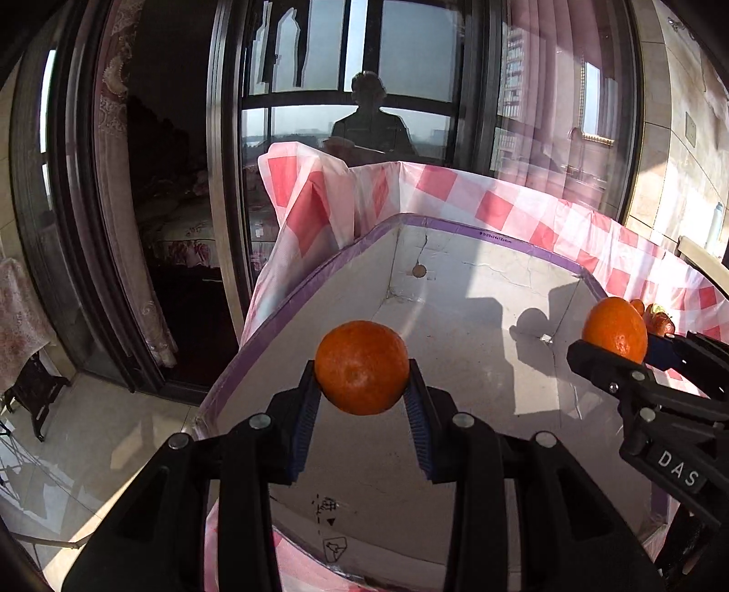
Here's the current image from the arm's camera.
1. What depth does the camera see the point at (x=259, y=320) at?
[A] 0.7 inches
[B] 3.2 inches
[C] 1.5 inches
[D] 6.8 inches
D
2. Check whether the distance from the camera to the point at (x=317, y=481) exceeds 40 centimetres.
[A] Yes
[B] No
B
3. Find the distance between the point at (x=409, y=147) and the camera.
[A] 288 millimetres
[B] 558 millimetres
B
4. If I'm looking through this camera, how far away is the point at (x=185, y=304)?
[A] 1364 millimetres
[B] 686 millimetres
A
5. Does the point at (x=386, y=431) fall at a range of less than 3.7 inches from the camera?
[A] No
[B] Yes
A
